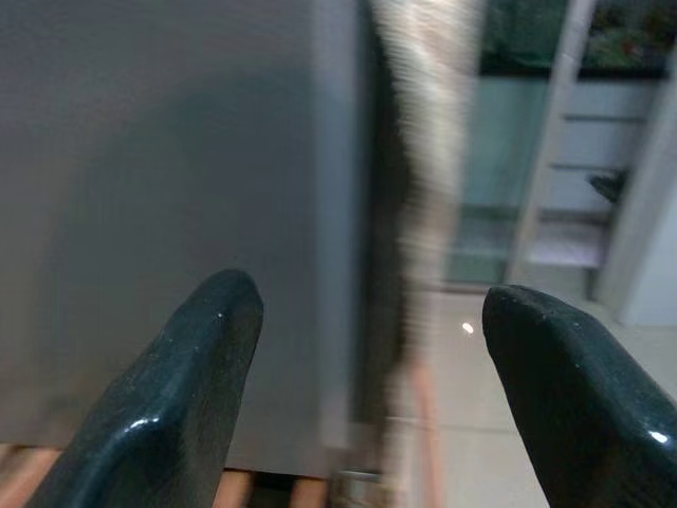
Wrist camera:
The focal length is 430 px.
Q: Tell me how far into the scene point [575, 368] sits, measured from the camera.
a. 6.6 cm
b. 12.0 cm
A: a. 6.6 cm
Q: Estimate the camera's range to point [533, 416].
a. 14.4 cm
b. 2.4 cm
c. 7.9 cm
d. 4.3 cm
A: c. 7.9 cm
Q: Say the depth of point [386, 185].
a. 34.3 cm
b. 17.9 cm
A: b. 17.9 cm
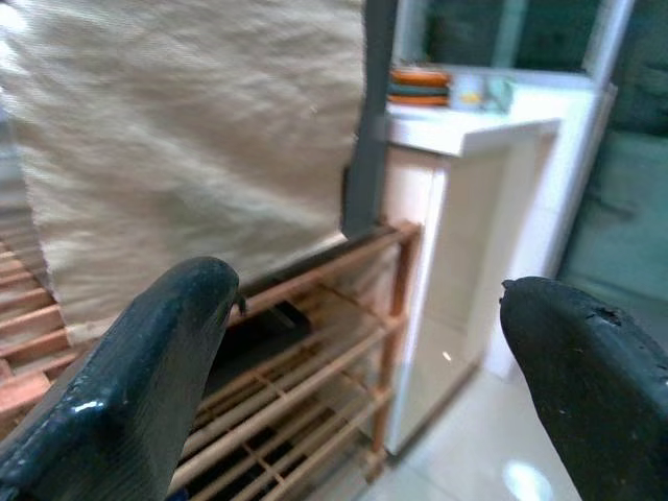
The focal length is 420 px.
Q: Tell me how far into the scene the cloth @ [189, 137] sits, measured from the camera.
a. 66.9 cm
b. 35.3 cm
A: b. 35.3 cm
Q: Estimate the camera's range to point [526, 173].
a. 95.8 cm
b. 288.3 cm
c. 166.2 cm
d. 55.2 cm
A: a. 95.8 cm
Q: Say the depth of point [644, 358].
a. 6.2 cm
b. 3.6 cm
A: a. 6.2 cm
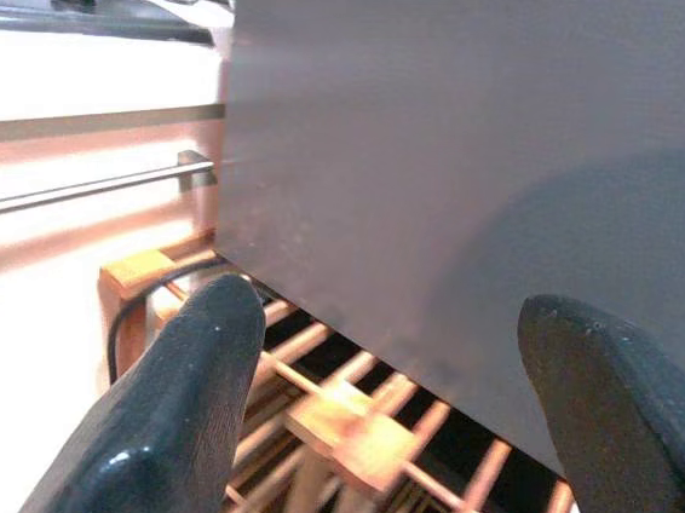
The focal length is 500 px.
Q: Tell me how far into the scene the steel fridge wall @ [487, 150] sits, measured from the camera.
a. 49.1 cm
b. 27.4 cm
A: b. 27.4 cm
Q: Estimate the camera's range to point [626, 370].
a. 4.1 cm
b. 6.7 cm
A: b. 6.7 cm
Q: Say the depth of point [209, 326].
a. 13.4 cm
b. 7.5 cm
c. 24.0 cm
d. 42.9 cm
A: b. 7.5 cm
